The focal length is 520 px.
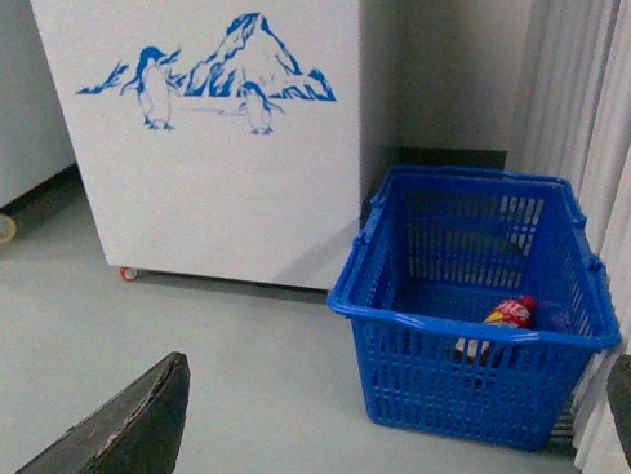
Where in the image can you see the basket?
[467,328]

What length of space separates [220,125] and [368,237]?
0.290m

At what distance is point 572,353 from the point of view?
0.565 m

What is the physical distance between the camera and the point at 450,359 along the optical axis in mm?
648

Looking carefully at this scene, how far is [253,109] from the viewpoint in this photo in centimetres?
79.0

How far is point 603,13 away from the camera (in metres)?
0.687

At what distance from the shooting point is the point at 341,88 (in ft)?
2.428

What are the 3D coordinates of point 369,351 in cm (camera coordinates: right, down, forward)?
(7.3, 15.3, 67.6)

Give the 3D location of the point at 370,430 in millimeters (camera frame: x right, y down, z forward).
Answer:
(82, 287, 745)

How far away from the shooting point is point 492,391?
2.158 feet

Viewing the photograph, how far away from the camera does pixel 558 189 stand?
85.9 cm

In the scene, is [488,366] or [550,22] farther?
[550,22]

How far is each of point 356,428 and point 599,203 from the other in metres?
0.473

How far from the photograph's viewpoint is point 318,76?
2.438 ft

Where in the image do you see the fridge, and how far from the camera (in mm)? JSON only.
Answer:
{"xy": [199, 110], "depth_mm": 814}

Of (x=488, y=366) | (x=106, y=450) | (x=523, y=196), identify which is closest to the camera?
(x=106, y=450)

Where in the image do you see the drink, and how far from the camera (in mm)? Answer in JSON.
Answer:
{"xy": [510, 315], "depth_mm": 827}

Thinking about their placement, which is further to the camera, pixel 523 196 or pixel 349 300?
pixel 523 196

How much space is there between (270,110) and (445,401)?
0.493 m

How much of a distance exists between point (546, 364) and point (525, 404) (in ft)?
0.279
